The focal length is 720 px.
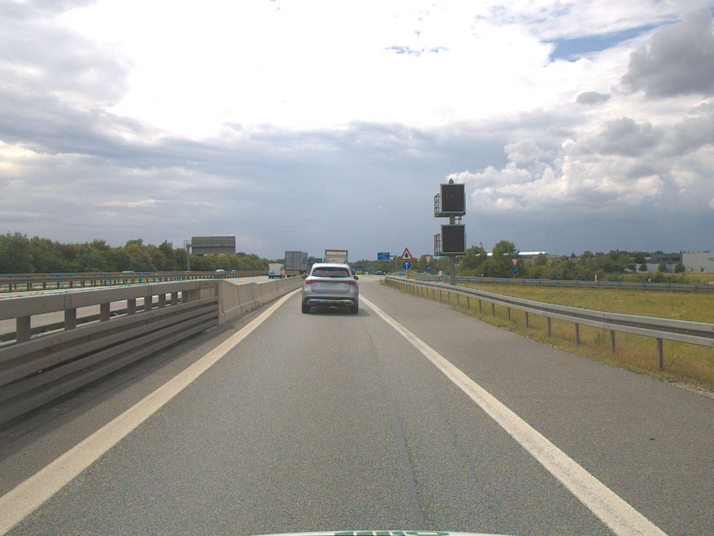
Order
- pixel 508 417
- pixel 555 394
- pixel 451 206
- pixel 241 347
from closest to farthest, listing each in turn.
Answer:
pixel 508 417, pixel 555 394, pixel 241 347, pixel 451 206

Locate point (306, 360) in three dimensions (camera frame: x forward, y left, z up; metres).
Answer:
(11.76, 0.82, -1.43)

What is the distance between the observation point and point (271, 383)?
9.45 m

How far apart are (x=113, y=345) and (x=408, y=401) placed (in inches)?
209

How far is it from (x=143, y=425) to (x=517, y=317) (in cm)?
1648

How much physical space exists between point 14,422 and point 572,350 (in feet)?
34.3

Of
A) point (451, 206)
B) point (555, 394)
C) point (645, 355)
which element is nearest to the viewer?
point (555, 394)

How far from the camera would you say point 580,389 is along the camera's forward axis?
9.14m

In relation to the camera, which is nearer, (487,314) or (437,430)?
(437,430)

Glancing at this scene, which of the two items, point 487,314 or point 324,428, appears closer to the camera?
point 324,428

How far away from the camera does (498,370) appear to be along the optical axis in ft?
35.7

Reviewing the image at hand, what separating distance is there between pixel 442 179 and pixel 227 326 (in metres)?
26.1

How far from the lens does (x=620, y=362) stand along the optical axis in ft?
39.3

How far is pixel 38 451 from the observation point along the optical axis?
5.91 m

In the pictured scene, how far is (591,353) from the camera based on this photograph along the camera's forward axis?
44.6 feet

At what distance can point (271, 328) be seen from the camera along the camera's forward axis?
1743cm

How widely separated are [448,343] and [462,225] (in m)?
27.8

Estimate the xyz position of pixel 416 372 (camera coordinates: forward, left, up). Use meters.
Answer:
(10.62, -0.87, -1.47)

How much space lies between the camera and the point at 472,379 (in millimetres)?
10000

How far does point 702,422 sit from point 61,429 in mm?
6197

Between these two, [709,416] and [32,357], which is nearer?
[32,357]

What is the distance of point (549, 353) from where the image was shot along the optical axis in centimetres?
1358

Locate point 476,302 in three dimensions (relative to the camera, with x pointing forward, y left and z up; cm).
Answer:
(2937, -488, -134)
